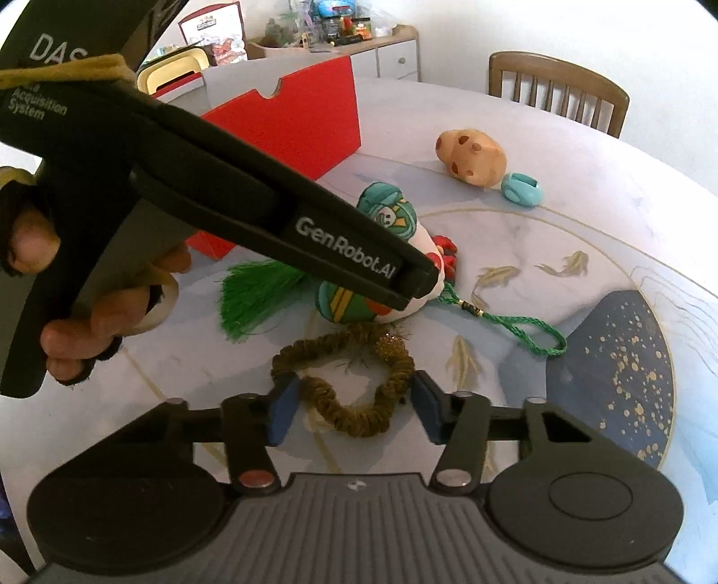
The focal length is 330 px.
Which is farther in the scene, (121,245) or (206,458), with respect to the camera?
(206,458)

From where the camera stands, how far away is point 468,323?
18.9 centimetres

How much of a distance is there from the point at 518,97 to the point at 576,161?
74.6 centimetres

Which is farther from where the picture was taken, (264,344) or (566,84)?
(566,84)

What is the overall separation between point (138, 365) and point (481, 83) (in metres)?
1.255

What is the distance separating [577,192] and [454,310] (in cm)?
20.5

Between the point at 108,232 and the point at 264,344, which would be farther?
the point at 264,344

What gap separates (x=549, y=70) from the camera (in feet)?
2.258

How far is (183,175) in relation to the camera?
0.189ft

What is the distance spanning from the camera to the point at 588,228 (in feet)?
0.759

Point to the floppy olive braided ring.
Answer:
(355, 382)

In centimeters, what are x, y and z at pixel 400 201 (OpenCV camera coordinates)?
(2.4, -5.2, 17.2)

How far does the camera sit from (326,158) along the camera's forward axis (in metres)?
0.307

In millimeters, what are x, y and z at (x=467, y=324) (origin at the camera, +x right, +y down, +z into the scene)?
(65, 15, 188)

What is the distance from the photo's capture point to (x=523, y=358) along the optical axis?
0.170m

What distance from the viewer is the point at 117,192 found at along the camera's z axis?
2.72 inches

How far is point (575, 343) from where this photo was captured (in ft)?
0.558

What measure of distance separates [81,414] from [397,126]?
1.451 feet
